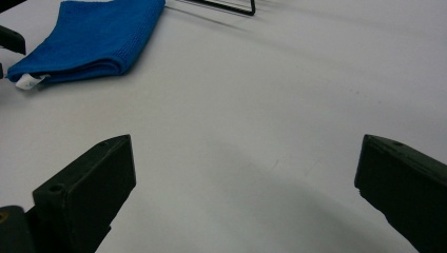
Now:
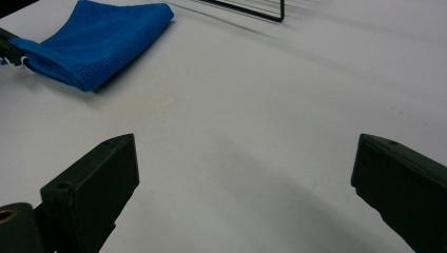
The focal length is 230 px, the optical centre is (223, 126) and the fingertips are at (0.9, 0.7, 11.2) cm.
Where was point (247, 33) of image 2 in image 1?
[221, 27]
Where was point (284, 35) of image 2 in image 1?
[257, 28]
